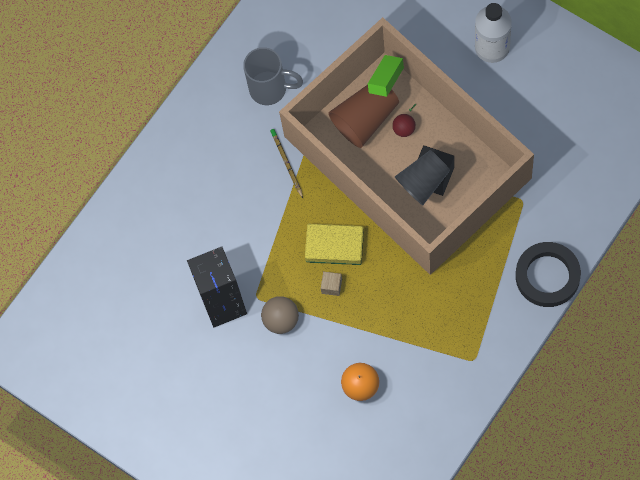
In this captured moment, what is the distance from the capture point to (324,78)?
363.4cm

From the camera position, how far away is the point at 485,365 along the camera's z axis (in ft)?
11.70

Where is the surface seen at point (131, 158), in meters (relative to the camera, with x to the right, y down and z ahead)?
(-0.348, -0.150, 3.737)

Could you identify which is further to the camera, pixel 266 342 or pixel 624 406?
pixel 624 406

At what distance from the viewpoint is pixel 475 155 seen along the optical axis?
3692 mm

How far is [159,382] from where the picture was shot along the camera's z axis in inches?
141.42

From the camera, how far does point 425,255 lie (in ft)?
11.63

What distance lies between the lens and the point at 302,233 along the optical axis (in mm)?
3667

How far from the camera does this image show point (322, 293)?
11.886 ft

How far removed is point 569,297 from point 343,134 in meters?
0.51

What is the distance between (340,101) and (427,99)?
161 millimetres

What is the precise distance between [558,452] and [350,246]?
2.599 ft

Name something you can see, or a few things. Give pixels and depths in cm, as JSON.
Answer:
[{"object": "ball", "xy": [404, 125], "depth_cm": 367.6}]

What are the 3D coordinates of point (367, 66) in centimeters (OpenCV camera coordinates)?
(8.8, -32.2, 375.7)

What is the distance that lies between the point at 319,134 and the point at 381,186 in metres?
0.15

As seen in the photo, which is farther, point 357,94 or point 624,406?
point 624,406

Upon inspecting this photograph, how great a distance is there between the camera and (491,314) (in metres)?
3.60
